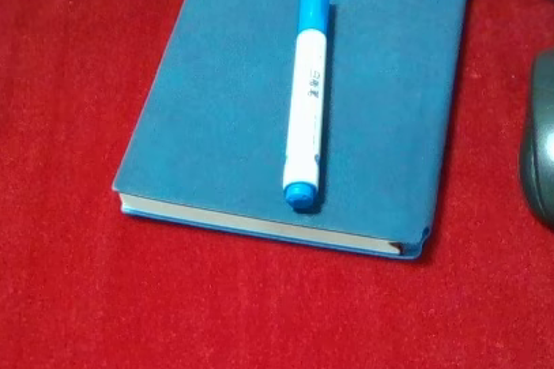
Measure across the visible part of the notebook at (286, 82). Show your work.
Physical size ≈ 15.4 cm
Opposite edges: (161, 62), (449, 108)
Apparent size = √((449 - 161)² + (108 - 62)²) = 292 px
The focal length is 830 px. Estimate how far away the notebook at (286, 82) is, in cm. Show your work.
Depth = focal length × physical size / apparent size = 830 × 15.4 / 292 = 43.8 cm
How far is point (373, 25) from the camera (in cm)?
45.7
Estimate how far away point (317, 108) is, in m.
0.412
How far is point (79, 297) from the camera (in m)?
0.397
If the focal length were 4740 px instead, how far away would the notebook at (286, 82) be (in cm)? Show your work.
Depth = focal length × physical size / apparent size = 4740 × 15.4 / 292 = 250.0 cm
